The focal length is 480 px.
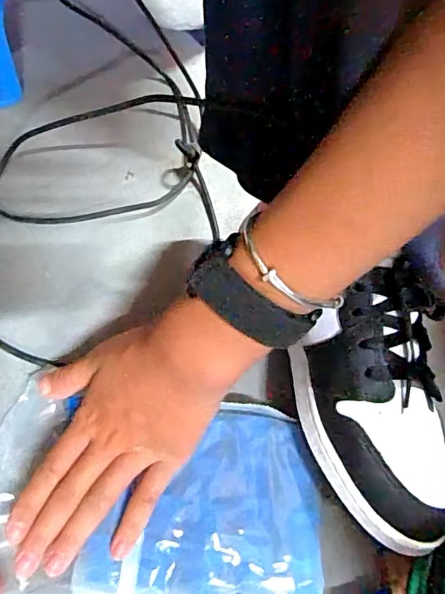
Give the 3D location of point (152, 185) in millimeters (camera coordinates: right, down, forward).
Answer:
(-66, -105, 438)

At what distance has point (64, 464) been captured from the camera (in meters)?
0.288

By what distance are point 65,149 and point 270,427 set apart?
0.320 meters

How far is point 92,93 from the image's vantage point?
1.705 feet

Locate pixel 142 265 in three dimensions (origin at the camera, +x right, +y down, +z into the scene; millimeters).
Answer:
(-69, -28, 407)

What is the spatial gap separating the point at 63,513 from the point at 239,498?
0.344ft

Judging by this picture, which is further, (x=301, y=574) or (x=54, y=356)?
(x=54, y=356)

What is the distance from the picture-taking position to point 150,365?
0.862 ft

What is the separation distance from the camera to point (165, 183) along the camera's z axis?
0.438 meters

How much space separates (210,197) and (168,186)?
0.042 meters

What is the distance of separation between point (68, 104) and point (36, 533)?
42.0 centimetres

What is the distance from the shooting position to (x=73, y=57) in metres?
0.523

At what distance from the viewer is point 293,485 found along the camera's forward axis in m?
0.311

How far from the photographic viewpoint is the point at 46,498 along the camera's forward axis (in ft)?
0.932

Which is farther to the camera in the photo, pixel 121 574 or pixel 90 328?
pixel 90 328

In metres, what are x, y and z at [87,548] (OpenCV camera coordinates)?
(-0.079, 0.146, 0.284)

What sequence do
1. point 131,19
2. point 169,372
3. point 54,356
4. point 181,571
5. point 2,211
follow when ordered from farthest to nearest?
point 131,19 > point 2,211 > point 54,356 > point 181,571 > point 169,372

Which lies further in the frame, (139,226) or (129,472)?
(139,226)

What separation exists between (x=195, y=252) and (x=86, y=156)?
149 millimetres

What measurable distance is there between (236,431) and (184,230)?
0.607ft

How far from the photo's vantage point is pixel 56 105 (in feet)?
1.646

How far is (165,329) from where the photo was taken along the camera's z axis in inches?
10.05

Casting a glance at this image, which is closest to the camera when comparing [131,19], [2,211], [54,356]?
[54,356]
